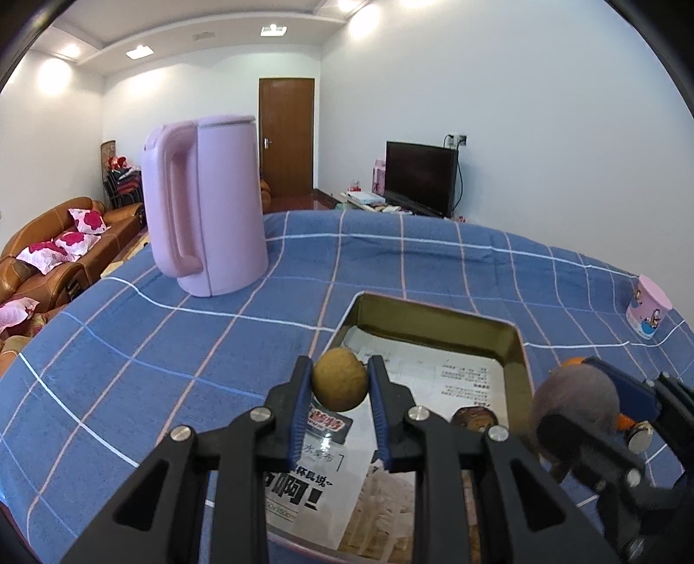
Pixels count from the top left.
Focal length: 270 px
1. Please give distance of the spot at pixel (366,158) from the spot at pixel (153,333). Give it in meters. Just the number.
2.812
2. Give a pixel on the small yellow-brown round fruit, and its distance along the optical axis in meters.
(339,385), 0.103 m
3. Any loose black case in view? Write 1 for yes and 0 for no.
0
4. Checking: how far is the cloth located at (152,347) from my camera right now (meters)? Just the number.
0.217
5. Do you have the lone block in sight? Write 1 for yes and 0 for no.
0
6. What's the camera's distance to the rectangular pink tin box located at (515,347) (meters)? Just the number.
0.184
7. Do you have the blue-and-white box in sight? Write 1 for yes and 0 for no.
0
8. What's farther from the viewpoint: the spot at pixel (179,406) or the tall pink kettle?
tall pink kettle
